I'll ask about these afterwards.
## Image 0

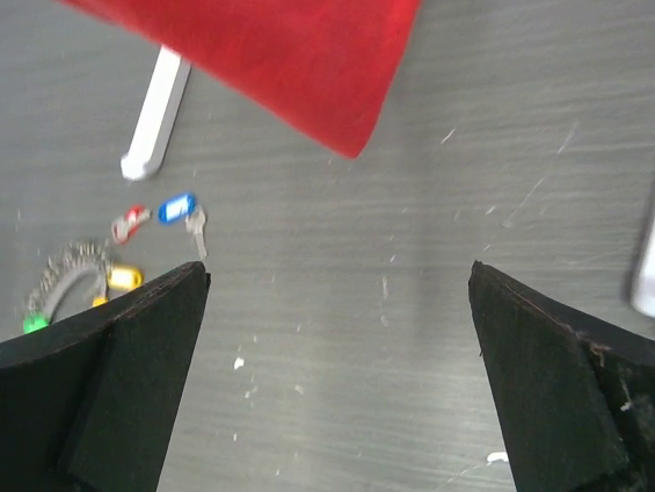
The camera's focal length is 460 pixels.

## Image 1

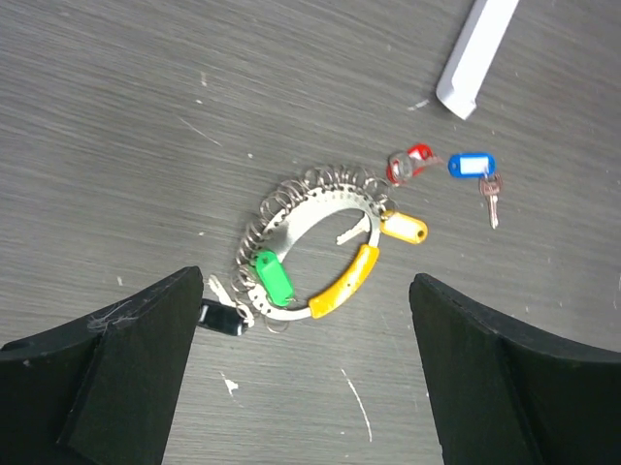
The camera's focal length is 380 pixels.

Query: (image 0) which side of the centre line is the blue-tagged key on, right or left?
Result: left
